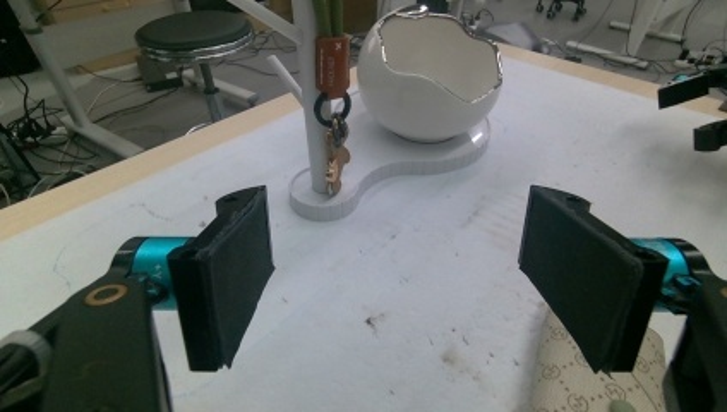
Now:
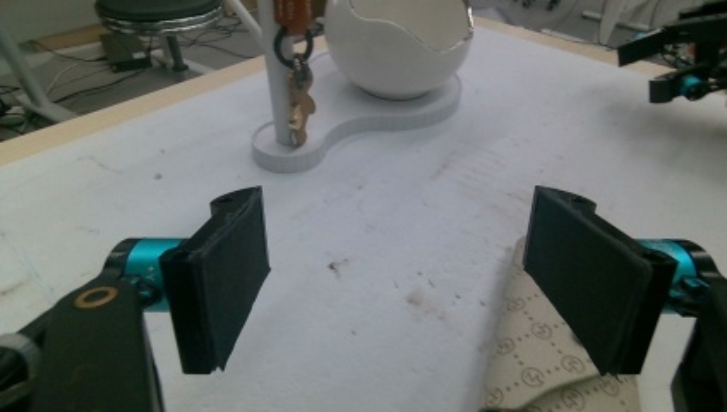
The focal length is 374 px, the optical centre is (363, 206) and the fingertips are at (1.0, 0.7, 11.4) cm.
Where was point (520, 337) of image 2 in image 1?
[556, 409]
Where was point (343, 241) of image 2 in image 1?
[379, 294]
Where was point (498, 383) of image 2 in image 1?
out of view
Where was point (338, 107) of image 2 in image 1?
[371, 152]
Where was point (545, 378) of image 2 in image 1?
out of view
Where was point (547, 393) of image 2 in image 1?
out of view
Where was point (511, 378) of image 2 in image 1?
out of view
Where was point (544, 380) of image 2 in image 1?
out of view
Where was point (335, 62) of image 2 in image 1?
[365, 104]
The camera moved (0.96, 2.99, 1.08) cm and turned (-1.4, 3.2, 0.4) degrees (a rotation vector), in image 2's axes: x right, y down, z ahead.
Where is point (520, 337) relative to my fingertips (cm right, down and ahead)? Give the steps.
Match in image 1: (556, 409)
Lens distortion: small
Without the rotation = (556, 409) rotated by (1.4, -3.2, -0.4) degrees = (529, 391)
Disparity in y = 391 - 337 = 54 px
Pixels from centre = 391 - 206 = 185 px
Depth = (focal length · move down - pixels from centre · move ahead) / disparity = (374 · 2.99 - 185 · 1.08) / 54 = (1118.26 - 199.8) / 54 = 918.46 / 54 = 17.0 cm
Right of the camera = (x - centre x) · depth / focal length = (520 - 363) · 17.0 / 374 = 7.1 cm
Down from the camera = (y - centre y) · depth / focal length = (337 - 206) · 17.0 / 374 = 6.0 cm
Offset = (right, down, depth) - fingertips = (7.1, 6.0, 17.0) - (1.0, 0.7, 11.4) = (6.1, 5.3, 5.6) cm
Between the fingers? no
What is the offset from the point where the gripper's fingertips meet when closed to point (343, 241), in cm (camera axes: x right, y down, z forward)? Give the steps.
Match in image 1: (379, 294)
Lens distortion: small
Without the rotation = (379, 294) rotated by (1.4, -3.2, -0.4) degrees = (359, 284)
Disparity in y = 284 - 241 = 43 px
Pixels from centre = 284 - 206 = 78 px
Depth = (focal length · move down - pixels from centre · move ahead) / disparity = (374 · 2.99 - 78 · 1.08) / 43 = (1118.26 - 84.24) / 43 = 1034.02 / 43 = 24.0 cm
Right of the camera = (x - centre x) · depth / focal length = (343 - 363) · 24.0 / 374 = -1.3 cm
Down from the camera = (y - centre y) · depth / focal length = (241 - 206) · 24.0 / 374 = 2.2 cm
Offset = (right, down, depth) - fingertips = (-1.3, 2.2, 24.0) - (1.0, 0.7, 11.4) = (-2.3, 1.5, 12.6) cm
Between the fingers? no
